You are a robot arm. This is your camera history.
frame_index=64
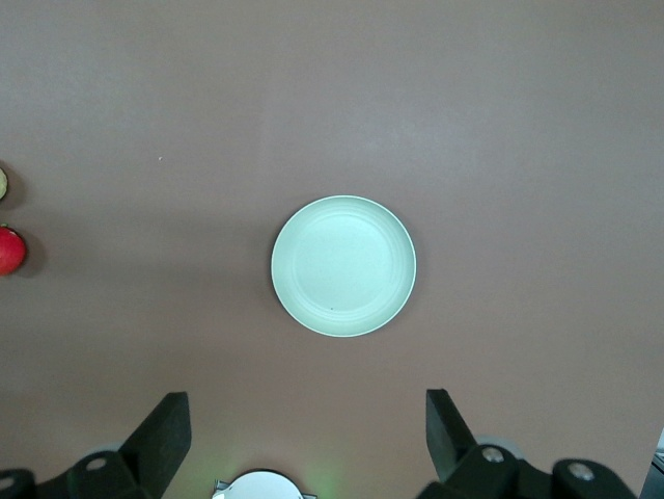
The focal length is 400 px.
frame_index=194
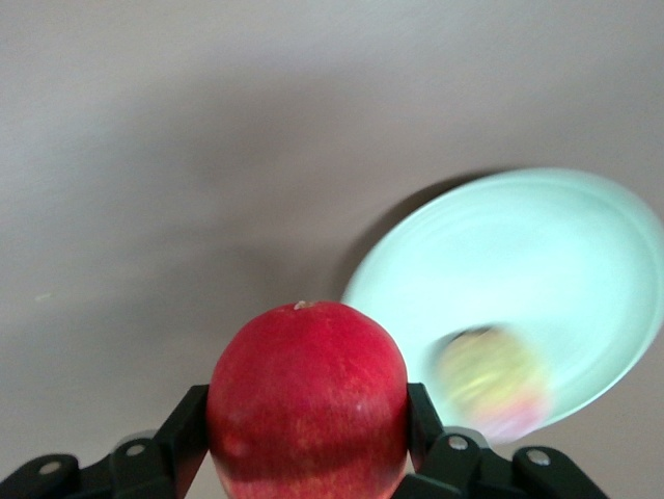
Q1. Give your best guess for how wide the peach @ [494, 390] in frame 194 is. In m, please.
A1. roughly 0.070m

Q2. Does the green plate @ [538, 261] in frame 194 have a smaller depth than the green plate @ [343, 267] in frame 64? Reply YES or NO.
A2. YES

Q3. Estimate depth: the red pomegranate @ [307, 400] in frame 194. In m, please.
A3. roughly 0.123m

